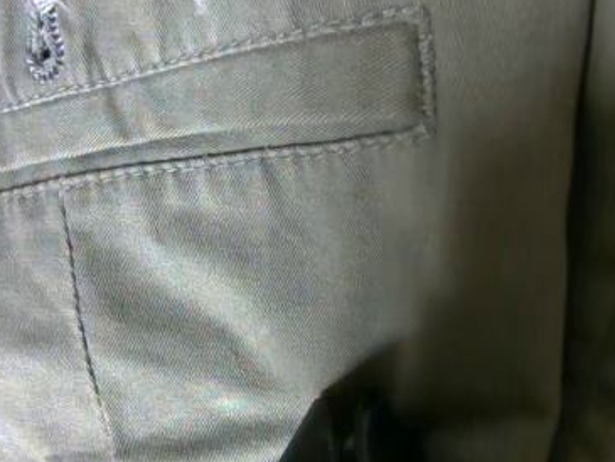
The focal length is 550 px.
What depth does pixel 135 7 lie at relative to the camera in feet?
0.310

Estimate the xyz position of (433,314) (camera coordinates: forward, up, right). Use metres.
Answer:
(0.086, -0.013, 0.020)

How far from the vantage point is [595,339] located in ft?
0.268

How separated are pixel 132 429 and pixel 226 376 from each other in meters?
0.024

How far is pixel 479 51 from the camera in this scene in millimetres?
78

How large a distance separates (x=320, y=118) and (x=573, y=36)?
0.039m

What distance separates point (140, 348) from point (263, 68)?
56 millimetres

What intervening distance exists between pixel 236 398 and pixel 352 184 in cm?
4.5

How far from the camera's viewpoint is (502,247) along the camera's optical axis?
82 mm

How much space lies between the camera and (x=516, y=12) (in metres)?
0.076

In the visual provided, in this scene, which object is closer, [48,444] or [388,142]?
[388,142]

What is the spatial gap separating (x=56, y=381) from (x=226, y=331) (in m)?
0.040

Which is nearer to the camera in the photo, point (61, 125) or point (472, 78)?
point (472, 78)

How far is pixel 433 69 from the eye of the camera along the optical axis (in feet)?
0.264

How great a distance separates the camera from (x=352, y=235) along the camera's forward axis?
89 mm

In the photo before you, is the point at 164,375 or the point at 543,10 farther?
the point at 164,375

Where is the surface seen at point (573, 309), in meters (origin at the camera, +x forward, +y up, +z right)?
(0.083, -0.012, 0.042)

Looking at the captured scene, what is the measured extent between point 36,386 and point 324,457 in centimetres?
7.0

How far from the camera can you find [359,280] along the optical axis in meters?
0.090

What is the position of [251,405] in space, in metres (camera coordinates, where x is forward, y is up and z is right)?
(0.100, -0.032, -0.010)

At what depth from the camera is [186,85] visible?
0.306 feet
